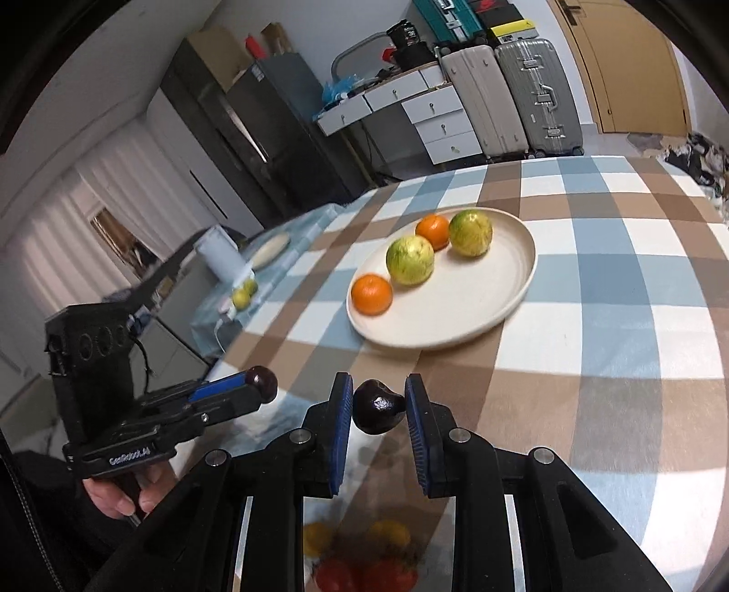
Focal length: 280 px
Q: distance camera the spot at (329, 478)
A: 6.0 cm.
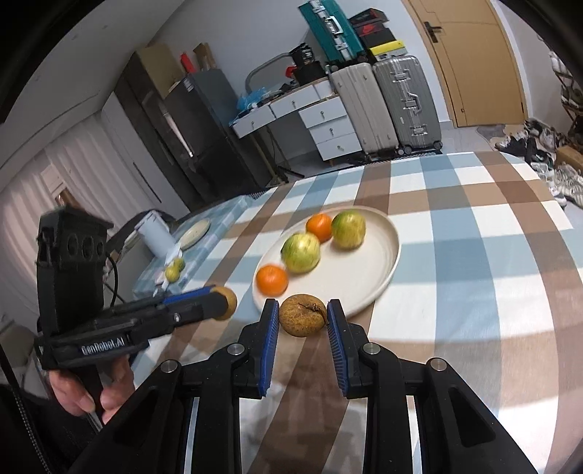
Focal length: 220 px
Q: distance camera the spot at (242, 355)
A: 7.4 cm.
